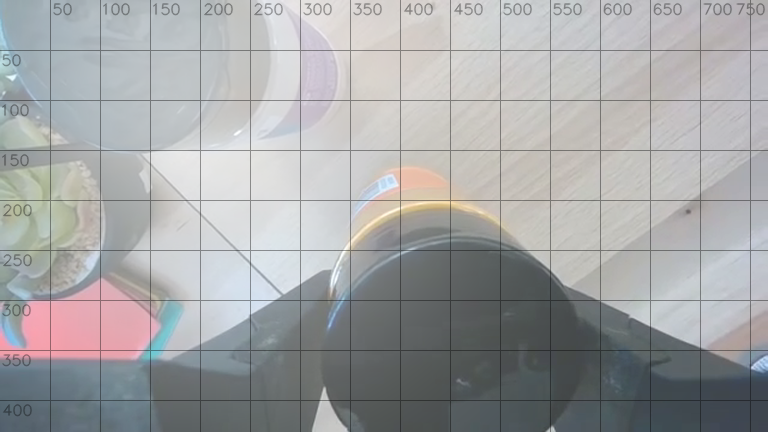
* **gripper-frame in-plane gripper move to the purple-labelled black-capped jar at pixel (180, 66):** left: 4.7 centimetres, up: 5.7 centimetres
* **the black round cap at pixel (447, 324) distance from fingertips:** 3.4 centimetres
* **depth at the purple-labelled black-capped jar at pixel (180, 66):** 6.9 centimetres
